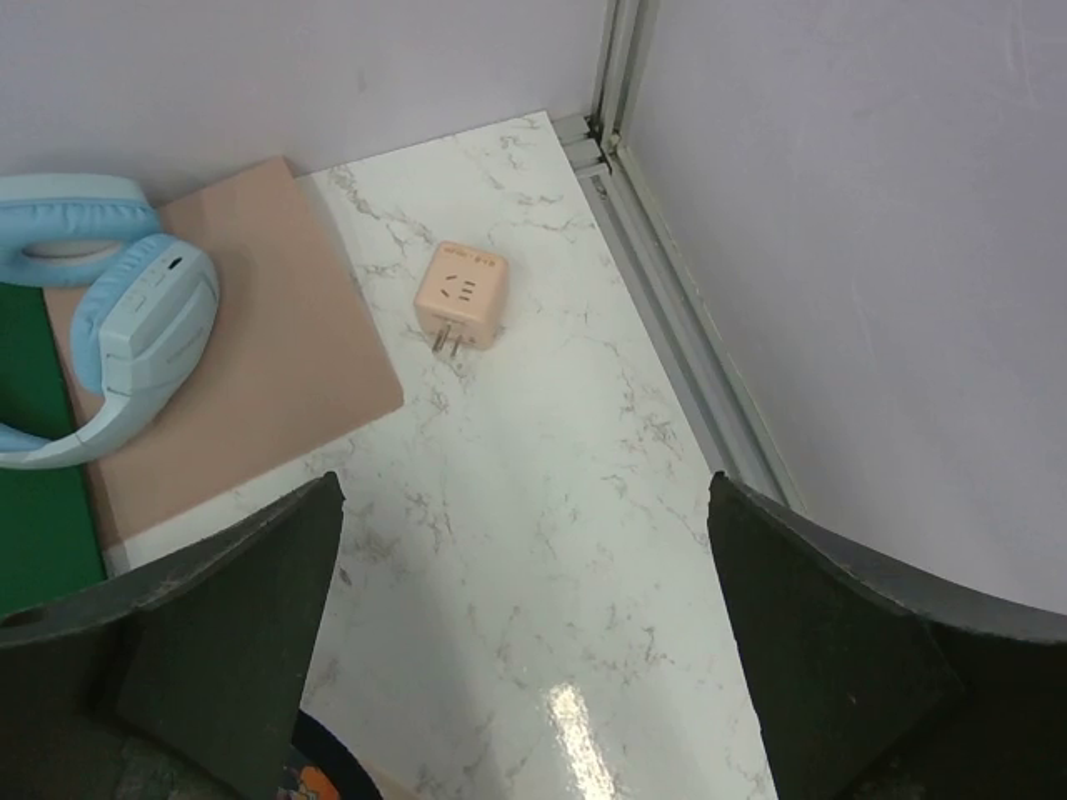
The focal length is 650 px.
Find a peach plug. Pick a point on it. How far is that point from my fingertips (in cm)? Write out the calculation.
Where the fingertips would meet: pixel (522, 492), depth ≈ 14.9 cm
Peach plug: pixel (459, 299), depth ≈ 46.8 cm
Ahead = object depth - fingertip depth = 46.8 - 14.9 = 31.9 cm
Right of the fingertips ≈ -4.9 cm
Down from the fingertips ≈ -9.4 cm
Straight-line distance = sqrt(ahead^2 + right^2 + down^2) = sqrt(31.9^2 + (-4.9)^2 + (-9.4)^2) = 33.6 cm
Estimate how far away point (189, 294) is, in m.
0.441
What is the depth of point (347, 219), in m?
0.554
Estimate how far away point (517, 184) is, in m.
0.571
